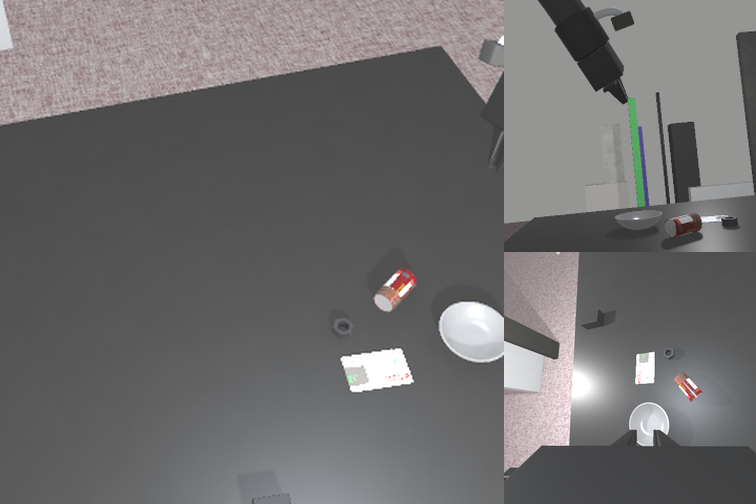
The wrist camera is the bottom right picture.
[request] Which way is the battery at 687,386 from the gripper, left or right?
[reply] right
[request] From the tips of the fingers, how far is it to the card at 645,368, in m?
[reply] around 0.304 meters
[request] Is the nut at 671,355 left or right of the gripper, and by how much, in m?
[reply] 0.064 meters to the right
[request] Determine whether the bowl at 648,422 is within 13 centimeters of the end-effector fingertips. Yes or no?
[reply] no
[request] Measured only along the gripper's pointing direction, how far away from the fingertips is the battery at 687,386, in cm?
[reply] around 21.0 centimeters
